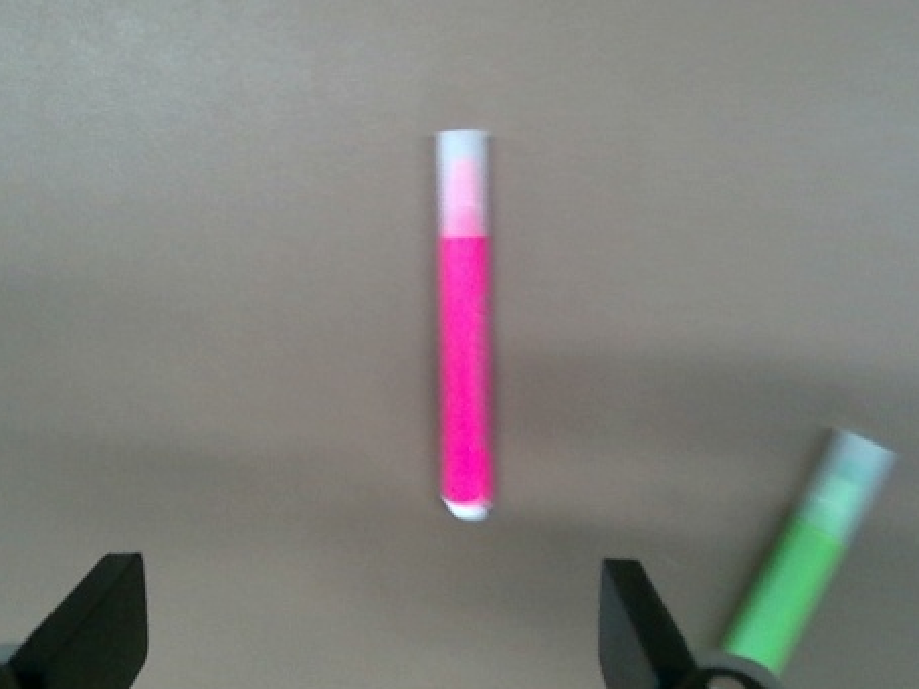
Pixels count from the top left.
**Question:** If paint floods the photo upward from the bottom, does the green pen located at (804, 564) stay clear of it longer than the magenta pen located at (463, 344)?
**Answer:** no

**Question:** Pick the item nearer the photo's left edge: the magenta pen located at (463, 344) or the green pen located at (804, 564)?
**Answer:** the magenta pen

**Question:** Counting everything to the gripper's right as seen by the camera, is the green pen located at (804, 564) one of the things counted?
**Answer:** yes

